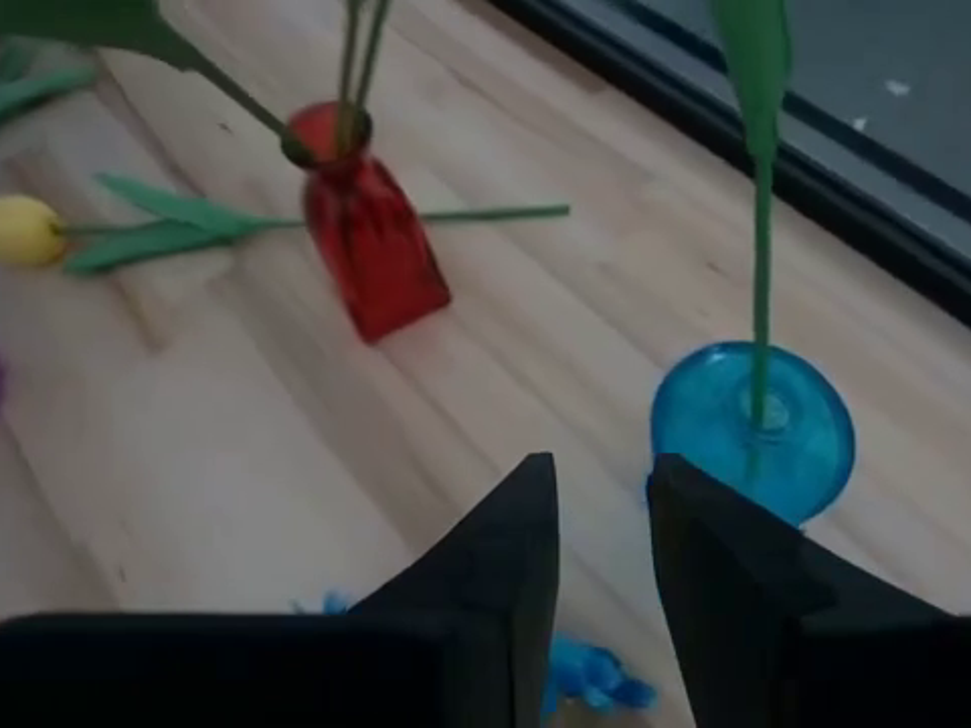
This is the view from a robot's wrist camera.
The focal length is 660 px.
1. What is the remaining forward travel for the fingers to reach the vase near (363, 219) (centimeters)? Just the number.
19.8
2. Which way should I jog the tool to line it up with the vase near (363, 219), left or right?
left
